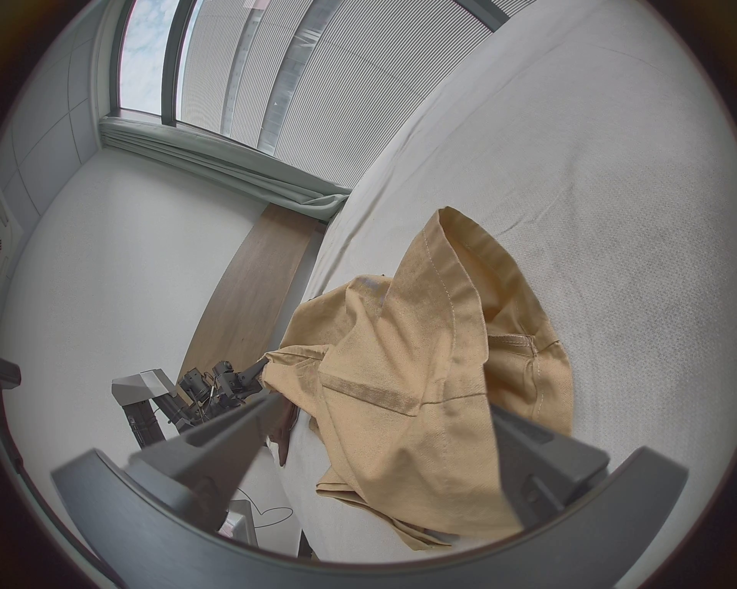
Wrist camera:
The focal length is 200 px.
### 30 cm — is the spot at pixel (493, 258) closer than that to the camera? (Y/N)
Y

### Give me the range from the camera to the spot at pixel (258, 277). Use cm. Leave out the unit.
107.1

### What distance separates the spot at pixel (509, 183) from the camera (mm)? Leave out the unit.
157

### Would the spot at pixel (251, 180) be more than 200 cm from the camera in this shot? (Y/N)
N

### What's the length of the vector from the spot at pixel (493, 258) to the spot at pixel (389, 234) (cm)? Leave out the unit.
27.6

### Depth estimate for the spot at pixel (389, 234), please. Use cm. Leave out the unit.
37.9

